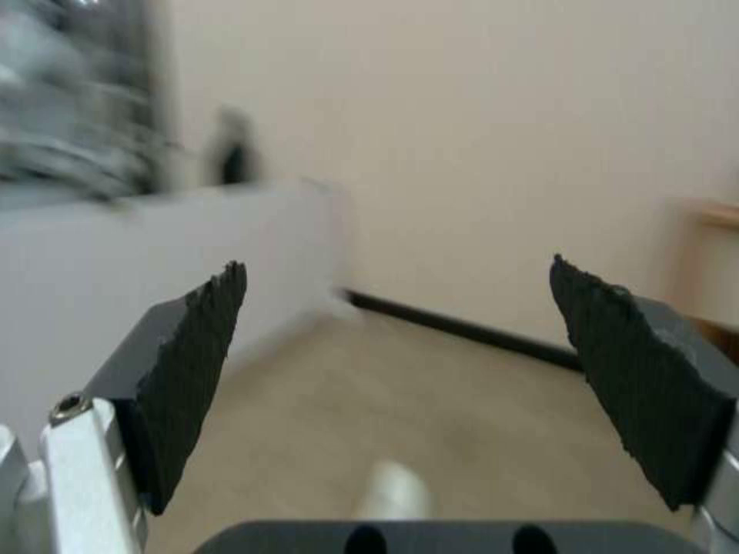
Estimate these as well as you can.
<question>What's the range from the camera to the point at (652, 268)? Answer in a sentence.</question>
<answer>It's roughly 1.07 m from the lens.</answer>
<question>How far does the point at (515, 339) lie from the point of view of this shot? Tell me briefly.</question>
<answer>Close to 1.29 m.</answer>
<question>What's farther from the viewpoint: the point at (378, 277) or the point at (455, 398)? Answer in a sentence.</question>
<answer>The point at (378, 277) is further.</answer>
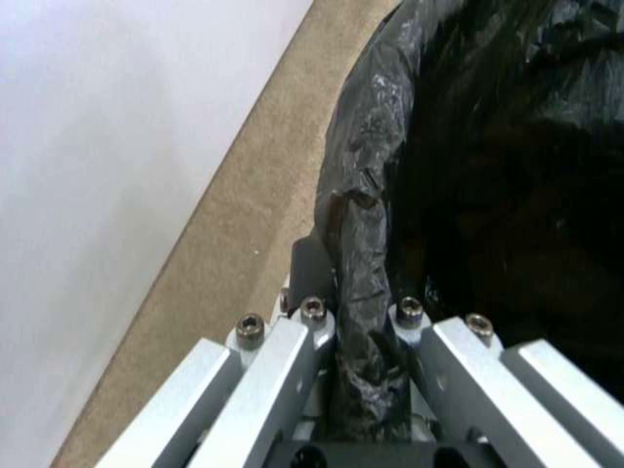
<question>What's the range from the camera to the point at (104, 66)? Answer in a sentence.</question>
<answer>It's roughly 0.31 m from the lens.</answer>
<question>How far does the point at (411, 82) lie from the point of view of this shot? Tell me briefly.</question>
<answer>Close to 0.12 m.</answer>
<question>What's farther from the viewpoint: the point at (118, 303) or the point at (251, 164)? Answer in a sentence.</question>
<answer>The point at (251, 164) is further.</answer>
